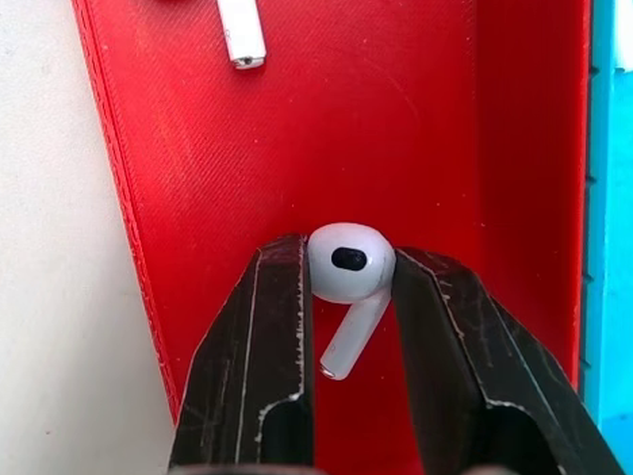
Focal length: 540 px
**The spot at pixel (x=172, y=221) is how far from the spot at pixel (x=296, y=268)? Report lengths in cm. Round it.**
approx. 3 cm

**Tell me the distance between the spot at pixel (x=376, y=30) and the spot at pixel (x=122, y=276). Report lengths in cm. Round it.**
approx. 7 cm

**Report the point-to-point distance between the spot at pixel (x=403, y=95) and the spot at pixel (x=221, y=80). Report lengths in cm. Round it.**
approx. 3 cm

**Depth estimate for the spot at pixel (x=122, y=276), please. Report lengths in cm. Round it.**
approx. 10 cm

